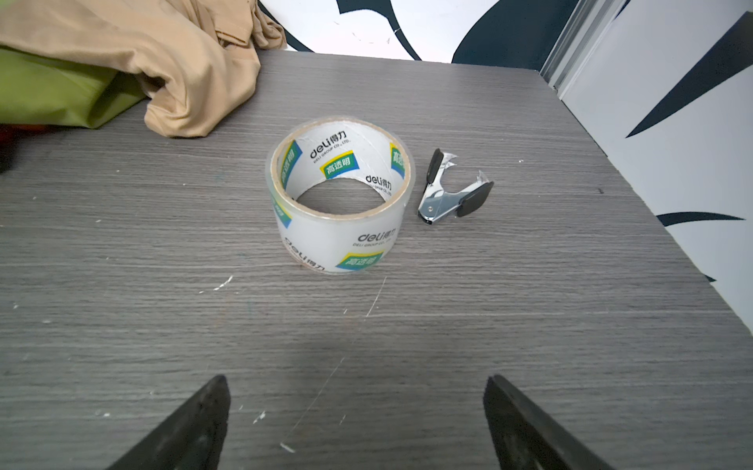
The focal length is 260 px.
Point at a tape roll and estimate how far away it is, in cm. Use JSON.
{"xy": [333, 147], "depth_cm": 19.1}
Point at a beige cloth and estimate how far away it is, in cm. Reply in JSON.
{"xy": [186, 43], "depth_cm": 21.2}
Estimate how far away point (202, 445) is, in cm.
7.7
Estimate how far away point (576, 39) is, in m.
0.357
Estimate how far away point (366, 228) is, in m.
0.139
